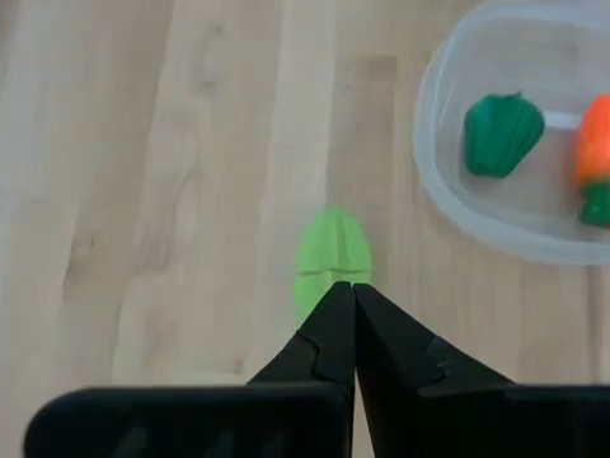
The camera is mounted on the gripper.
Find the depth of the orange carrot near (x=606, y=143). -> 26.1 cm
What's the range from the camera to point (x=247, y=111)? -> 32.4 cm
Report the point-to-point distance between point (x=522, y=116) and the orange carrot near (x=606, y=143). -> 6.0 cm
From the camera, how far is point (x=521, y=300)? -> 27.9 cm
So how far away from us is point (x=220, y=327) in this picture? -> 29.3 cm
